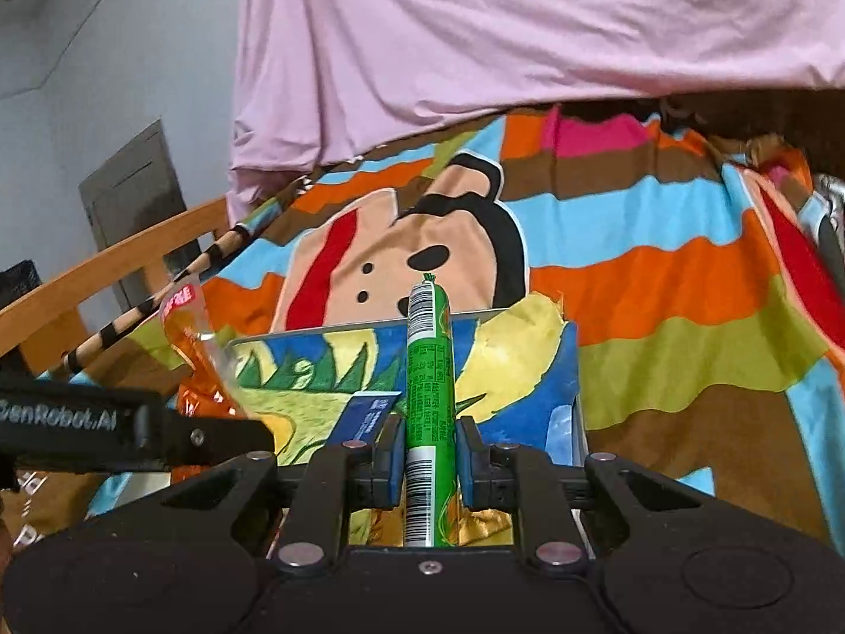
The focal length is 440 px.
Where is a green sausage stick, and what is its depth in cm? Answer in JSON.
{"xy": [428, 416], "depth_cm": 14.3}
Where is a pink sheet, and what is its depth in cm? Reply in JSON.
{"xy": [543, 33], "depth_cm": 49.5}
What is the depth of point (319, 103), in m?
0.807
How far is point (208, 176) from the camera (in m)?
1.261
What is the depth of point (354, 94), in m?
0.751
